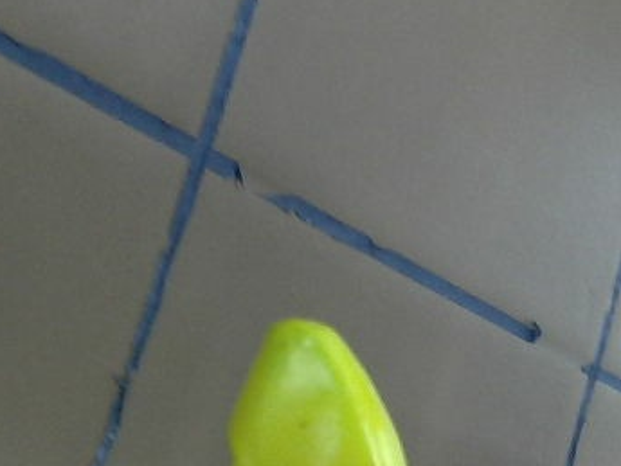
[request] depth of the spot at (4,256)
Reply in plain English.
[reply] Roughly 0.327 m from the viewpoint.
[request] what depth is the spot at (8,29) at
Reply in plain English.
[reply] It's 0.324 m away.
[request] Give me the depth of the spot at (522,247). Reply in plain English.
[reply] The camera is 0.573 m from the spot at (522,247).
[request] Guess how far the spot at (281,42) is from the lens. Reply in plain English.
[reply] The depth is 0.419 m.
